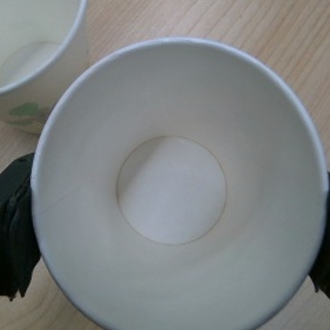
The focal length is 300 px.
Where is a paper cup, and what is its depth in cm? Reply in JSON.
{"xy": [180, 186], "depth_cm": 13.2}
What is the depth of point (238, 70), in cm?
8.0
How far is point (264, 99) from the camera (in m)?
0.081
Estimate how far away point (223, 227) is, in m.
0.110
